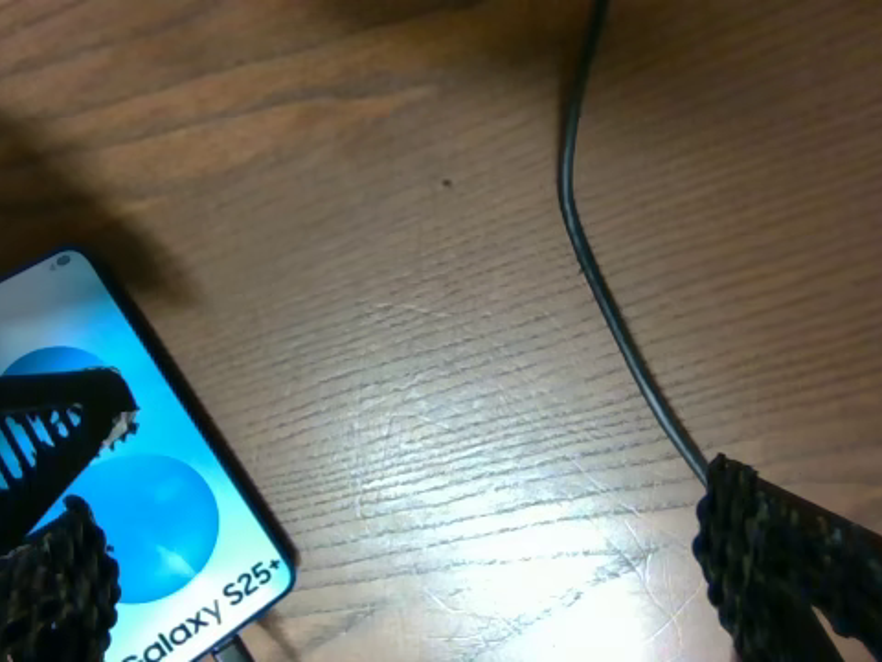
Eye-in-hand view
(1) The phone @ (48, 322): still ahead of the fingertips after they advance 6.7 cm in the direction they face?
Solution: Yes.
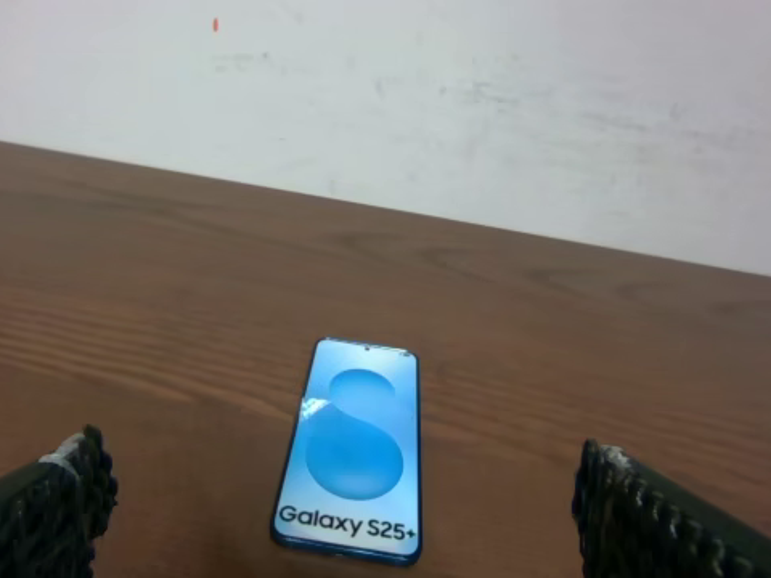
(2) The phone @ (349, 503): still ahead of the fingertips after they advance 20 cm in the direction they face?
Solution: No.
